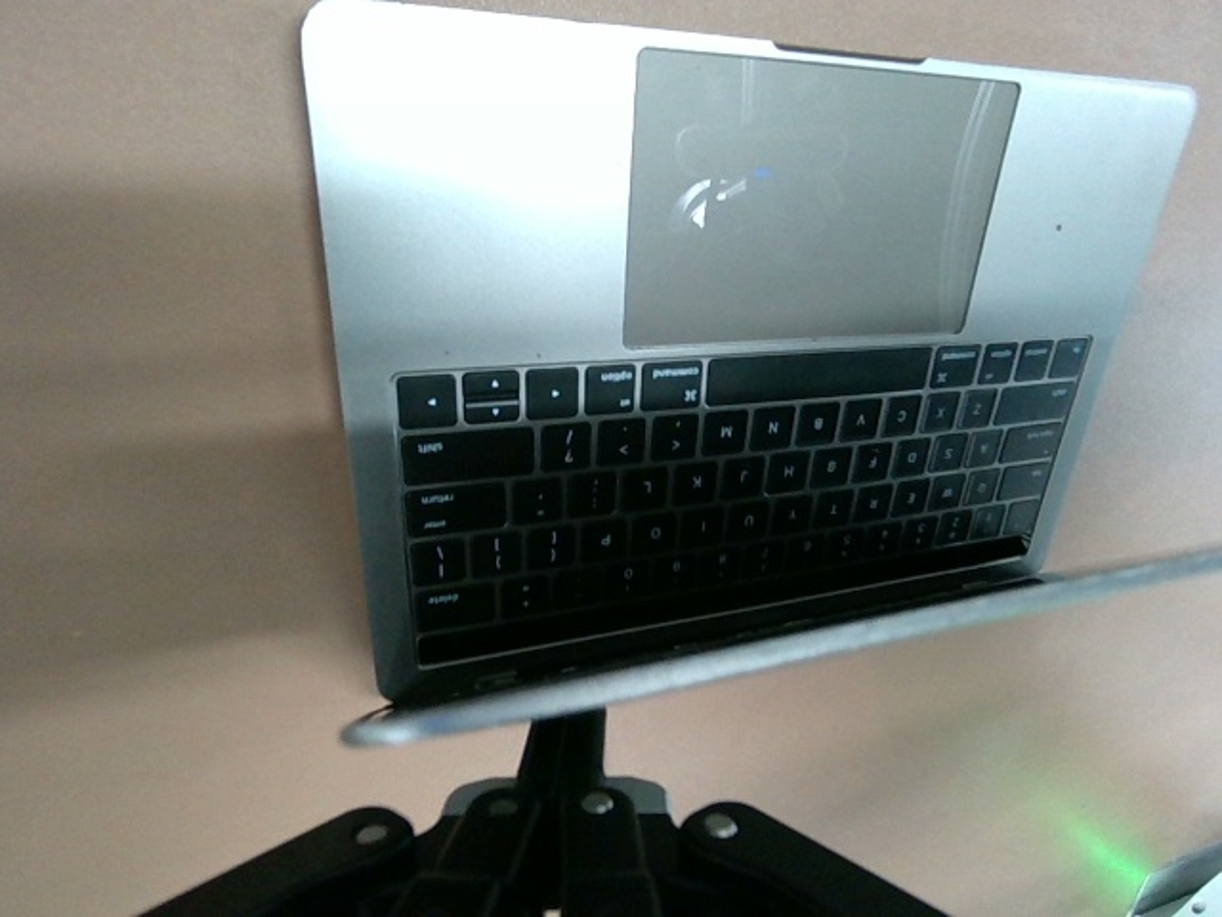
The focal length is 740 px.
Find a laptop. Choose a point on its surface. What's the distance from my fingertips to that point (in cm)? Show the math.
Where the fingertips would meet: pixel (570, 747), depth: about 16.4 cm
Laptop: pixel (728, 333), depth: about 24.1 cm
Forward = object depth - fingertip depth = 24.1 - 16.4 = 7.7 cm
Right of the fingertips: about 4.7 cm
Down from the fingertips: about -10.6 cm
Distance = sqrt(forward^2 + right^2 + down^2) = sqrt(7.7^2 + 4.7^2 + (-10.6)^2) = 13.9 cm
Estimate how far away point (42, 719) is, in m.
0.222
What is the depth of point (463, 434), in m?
0.224
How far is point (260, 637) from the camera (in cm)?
23.5
